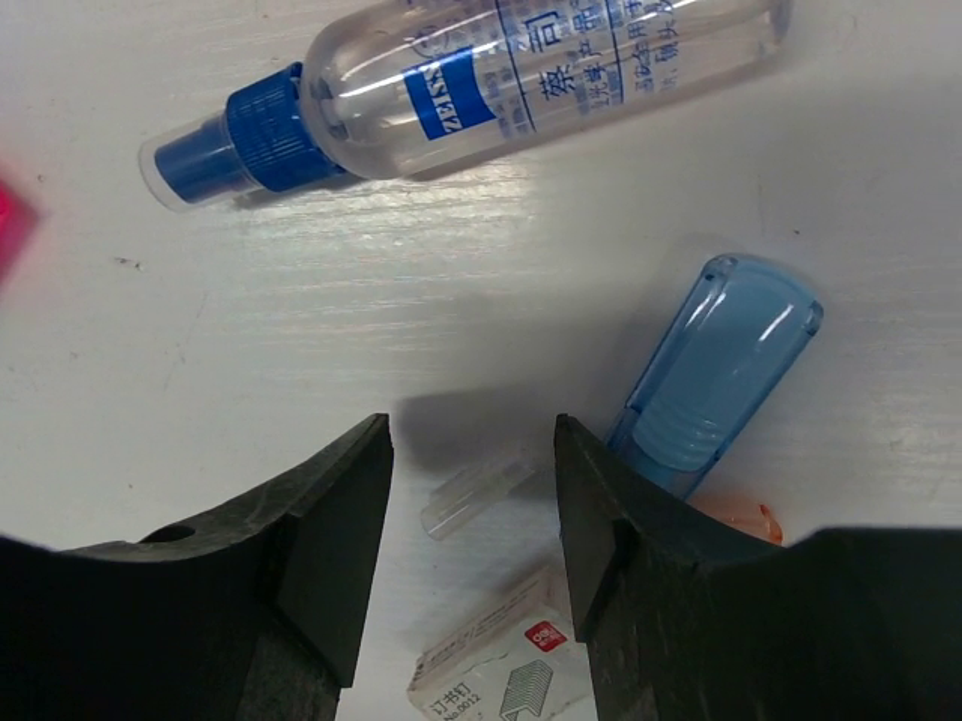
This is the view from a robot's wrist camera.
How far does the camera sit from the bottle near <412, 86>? ~0.107 m
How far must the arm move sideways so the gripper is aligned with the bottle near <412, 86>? Left by 0.009 m
